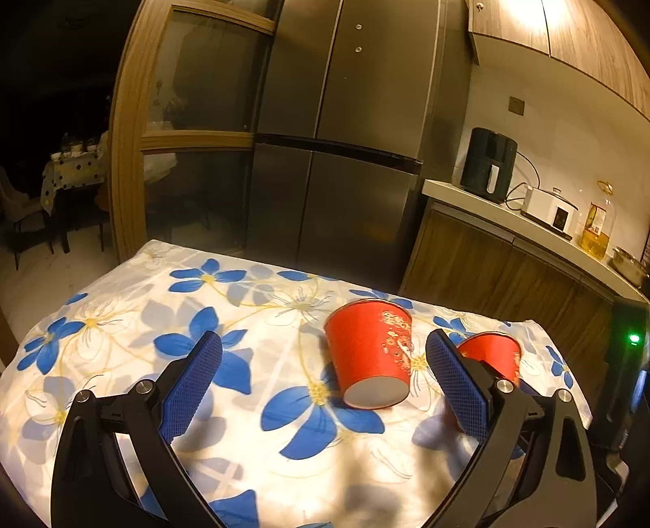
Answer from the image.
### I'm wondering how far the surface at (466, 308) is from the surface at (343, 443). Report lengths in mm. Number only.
773

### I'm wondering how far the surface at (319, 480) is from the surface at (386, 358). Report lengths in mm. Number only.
101

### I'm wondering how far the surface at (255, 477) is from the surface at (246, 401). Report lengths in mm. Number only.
63

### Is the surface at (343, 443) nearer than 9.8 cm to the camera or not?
no

